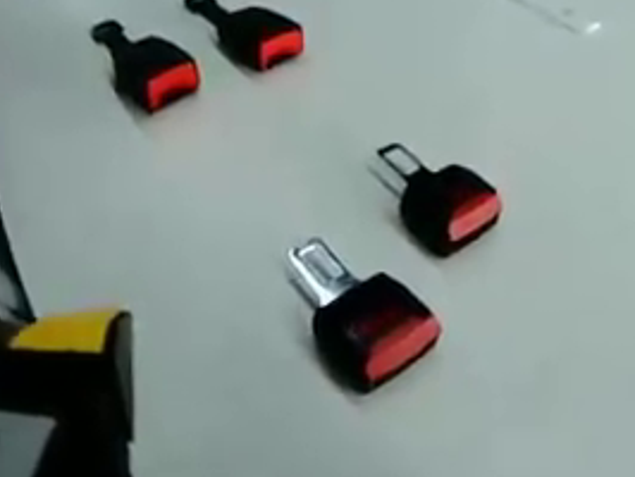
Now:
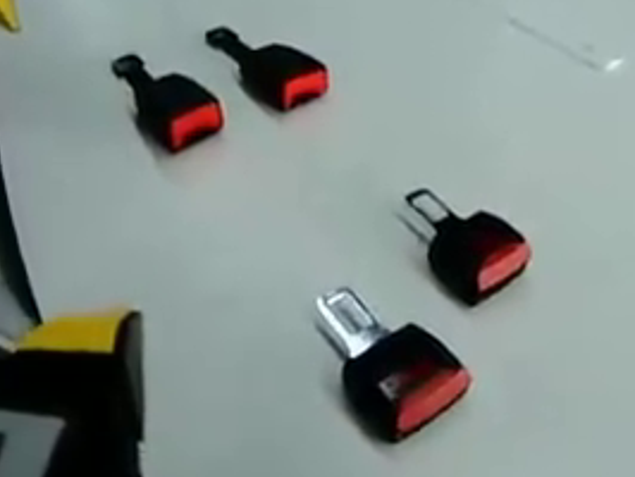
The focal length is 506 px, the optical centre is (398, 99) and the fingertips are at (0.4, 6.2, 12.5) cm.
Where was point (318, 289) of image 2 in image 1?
[290, 241]
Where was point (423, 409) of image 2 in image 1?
[393, 357]
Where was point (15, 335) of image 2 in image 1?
out of view
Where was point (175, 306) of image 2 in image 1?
[150, 262]
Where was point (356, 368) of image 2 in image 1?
[326, 317]
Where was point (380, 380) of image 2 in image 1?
[349, 327]
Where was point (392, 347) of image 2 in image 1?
[362, 295]
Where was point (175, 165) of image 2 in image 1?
[151, 126]
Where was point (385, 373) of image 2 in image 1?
[354, 320]
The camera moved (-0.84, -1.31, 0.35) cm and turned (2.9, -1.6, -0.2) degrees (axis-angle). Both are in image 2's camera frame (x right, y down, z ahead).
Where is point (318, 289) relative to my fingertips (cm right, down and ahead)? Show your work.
Same point in image 1: (290, 241)
Lens distortion: too large to triangulate
Depth ≈ 27.0 cm
Right of the camera ≈ -4.5 cm
Down from the camera ≈ 10.8 cm
Offset = (right, down, depth) - fingertips = (-4.5, 10.8, 27.0) - (0.4, 6.2, 12.5) = (-4.9, 4.6, 14.5) cm
Between the fingers? no
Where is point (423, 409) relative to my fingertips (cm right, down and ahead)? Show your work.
Same point in image 1: (393, 357)
Lens distortion: too large to triangulate
Depth ≈ 20.0 cm
Right of the camera ≈ 1.1 cm
Down from the camera ≈ 14.2 cm
Offset = (right, down, depth) - fingertips = (1.1, 14.2, 20.0) - (0.4, 6.2, 12.5) = (0.7, 8.0, 7.5) cm
Between the fingers? no
